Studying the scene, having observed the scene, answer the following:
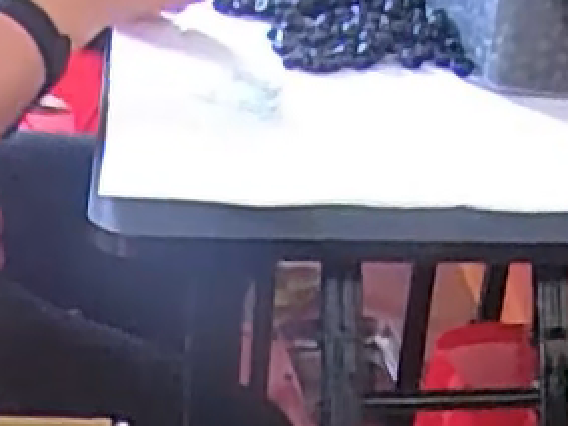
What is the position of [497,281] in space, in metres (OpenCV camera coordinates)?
(0.315, 0.102, 1.637)

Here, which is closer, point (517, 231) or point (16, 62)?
point (517, 231)

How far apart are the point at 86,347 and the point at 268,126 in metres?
0.274

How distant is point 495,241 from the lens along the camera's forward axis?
662 mm

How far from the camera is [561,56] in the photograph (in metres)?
0.885

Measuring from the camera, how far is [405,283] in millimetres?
1783

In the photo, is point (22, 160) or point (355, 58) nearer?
point (355, 58)

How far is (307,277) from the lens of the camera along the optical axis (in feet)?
6.702

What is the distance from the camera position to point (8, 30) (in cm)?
77.5

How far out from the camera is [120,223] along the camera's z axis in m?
0.624

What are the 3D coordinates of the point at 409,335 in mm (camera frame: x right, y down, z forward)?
(208, 204, 1846)

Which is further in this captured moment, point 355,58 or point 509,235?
point 355,58

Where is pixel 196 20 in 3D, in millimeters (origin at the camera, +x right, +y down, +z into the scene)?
(-75, -165, 971)

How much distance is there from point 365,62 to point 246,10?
14.2 centimetres

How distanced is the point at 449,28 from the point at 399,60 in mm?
85

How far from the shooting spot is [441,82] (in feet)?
2.924

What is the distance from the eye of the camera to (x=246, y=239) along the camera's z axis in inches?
25.22

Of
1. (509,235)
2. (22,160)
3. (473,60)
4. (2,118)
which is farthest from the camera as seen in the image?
(22,160)

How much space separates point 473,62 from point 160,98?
257 mm

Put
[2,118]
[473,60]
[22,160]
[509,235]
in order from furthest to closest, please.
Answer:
1. [22,160]
2. [473,60]
3. [2,118]
4. [509,235]

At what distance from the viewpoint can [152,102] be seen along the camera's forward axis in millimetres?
820

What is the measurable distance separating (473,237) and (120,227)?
205 mm

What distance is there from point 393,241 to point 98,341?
0.356 metres
